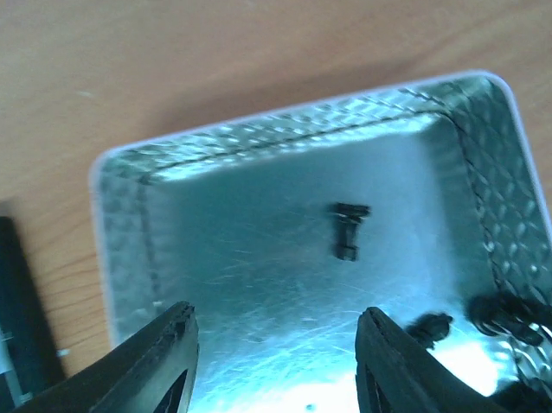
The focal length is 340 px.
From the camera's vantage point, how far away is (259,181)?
180 mm

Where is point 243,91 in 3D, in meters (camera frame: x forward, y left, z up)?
(0.187, 0.018, 0.064)

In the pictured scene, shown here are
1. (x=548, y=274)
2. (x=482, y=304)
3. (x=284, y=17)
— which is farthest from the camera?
(x=284, y=17)

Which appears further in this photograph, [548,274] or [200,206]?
[200,206]

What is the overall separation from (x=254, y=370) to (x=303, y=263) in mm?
60

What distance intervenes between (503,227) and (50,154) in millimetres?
240

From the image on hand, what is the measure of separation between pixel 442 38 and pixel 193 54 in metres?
0.138

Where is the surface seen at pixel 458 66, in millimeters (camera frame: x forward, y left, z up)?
(180, -98, 75)

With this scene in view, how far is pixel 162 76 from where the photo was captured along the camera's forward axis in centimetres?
19.1

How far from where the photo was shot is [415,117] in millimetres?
175

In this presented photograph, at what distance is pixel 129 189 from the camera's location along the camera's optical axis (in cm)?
16.7

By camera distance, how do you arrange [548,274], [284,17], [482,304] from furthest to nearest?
[284,17], [482,304], [548,274]

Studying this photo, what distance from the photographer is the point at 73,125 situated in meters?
0.192

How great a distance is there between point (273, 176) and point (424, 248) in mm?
86

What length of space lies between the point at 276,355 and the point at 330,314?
1.36 inches

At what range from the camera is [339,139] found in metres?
0.178

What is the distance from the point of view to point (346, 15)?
0.611ft

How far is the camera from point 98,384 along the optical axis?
2.10 inches

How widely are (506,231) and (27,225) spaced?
0.248 metres

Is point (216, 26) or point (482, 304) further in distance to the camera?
point (216, 26)

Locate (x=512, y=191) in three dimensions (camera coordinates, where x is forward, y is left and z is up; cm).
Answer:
(14.3, -10.1, 0.6)

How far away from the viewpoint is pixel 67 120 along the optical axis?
0.192 meters
